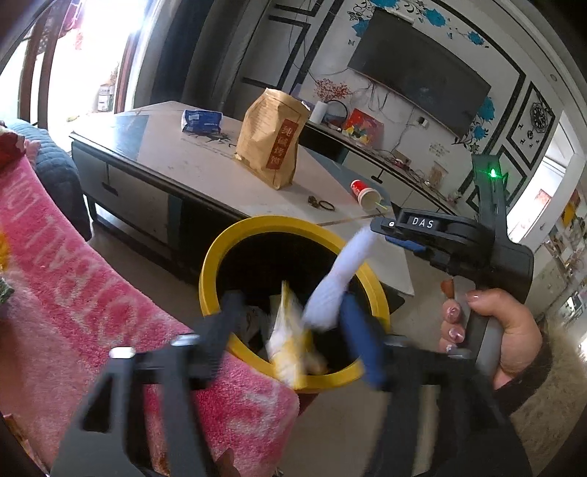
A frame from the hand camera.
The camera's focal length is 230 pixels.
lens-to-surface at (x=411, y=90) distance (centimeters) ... 144.9
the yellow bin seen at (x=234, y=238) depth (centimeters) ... 31.3
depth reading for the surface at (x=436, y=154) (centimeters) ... 174.9
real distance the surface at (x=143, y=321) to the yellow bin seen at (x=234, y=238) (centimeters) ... 19.3
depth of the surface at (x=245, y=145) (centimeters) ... 61.0
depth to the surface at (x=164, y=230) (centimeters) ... 61.1
